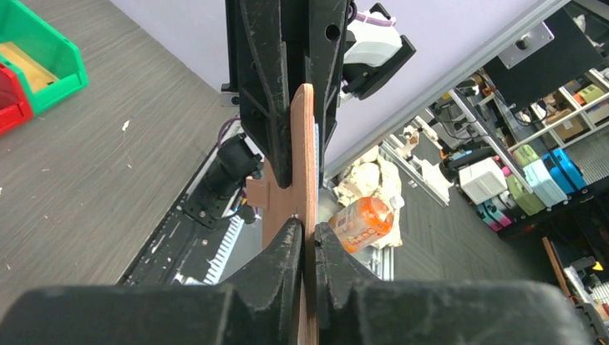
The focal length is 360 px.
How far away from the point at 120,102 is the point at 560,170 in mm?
4648

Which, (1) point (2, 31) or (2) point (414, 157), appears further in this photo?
(2) point (414, 157)

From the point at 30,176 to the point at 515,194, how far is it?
4741 mm

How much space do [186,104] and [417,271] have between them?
2.35m

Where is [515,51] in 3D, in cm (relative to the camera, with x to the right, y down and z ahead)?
(51.4, -29.6, 86.7)

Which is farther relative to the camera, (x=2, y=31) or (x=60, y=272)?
(x=2, y=31)

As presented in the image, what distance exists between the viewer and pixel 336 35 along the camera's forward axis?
0.19 m

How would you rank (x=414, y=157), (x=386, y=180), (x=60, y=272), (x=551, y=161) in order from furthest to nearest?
1. (x=551, y=161)
2. (x=414, y=157)
3. (x=386, y=180)
4. (x=60, y=272)

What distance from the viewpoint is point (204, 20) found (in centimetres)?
84.2

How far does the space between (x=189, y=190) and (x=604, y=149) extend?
508.2 centimetres

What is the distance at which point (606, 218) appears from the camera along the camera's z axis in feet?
13.28

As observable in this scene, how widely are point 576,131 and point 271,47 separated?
5.34 m

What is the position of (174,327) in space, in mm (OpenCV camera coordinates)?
(-11, 14, 31)

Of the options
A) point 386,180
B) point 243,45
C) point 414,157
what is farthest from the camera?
point 414,157

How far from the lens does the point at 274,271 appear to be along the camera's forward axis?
3.34 inches

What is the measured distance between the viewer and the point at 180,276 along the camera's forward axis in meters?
0.58

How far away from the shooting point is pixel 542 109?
4.43 metres

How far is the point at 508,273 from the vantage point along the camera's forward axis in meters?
4.08

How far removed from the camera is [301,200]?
14.2cm

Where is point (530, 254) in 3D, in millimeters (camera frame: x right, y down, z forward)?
(3187, 1156, 4987)

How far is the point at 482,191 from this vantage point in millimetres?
4281

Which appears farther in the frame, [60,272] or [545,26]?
[545,26]

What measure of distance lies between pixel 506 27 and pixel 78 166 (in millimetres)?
838
